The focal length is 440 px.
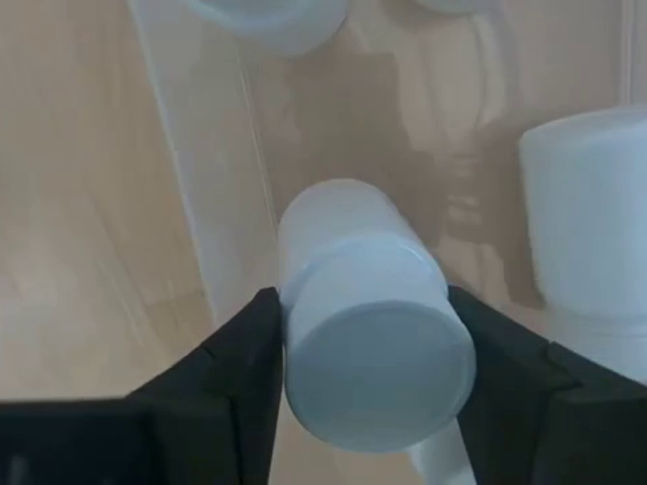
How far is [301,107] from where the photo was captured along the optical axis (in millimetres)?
143

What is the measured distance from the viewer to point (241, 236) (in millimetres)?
158

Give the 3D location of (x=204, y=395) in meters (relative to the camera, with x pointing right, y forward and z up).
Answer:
(-0.016, 0.056, -0.020)

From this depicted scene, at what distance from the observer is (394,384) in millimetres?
81

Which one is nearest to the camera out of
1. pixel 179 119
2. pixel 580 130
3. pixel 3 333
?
pixel 580 130

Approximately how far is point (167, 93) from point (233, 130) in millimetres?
25

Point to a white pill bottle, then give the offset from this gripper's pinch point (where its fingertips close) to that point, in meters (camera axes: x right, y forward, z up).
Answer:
(371, 324), offset (0.002, -0.032, 0.004)

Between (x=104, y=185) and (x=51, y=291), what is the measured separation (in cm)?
5.2

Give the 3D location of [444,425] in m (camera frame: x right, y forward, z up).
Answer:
(0.023, 0.085, -0.035)

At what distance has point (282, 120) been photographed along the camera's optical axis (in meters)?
0.145

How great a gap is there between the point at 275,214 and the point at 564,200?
9.1 centimetres

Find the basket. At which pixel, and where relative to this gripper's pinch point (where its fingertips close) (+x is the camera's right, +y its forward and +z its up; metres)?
(344, 128), offset (0.000, 0.035, 0.056)

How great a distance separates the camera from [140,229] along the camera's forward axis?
16.0 centimetres

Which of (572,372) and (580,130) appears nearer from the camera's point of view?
(572,372)

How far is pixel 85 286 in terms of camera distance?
16.9 centimetres

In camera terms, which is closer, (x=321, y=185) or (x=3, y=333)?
(x=321, y=185)

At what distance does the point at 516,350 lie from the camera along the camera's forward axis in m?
0.072

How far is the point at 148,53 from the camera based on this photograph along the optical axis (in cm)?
14.1

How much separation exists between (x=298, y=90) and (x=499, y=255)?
0.291 feet
